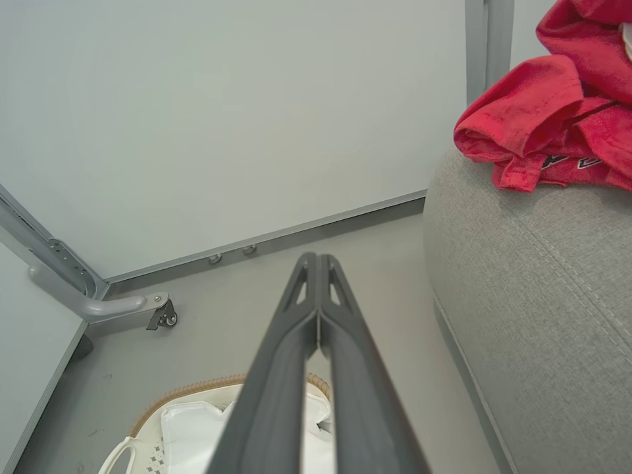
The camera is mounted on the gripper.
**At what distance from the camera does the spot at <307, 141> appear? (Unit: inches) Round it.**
25 in

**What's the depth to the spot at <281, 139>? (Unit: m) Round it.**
0.63 m

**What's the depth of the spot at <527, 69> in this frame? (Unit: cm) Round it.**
24 cm

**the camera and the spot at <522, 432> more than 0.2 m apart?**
yes

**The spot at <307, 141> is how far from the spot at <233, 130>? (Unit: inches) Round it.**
6 in

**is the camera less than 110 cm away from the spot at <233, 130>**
yes

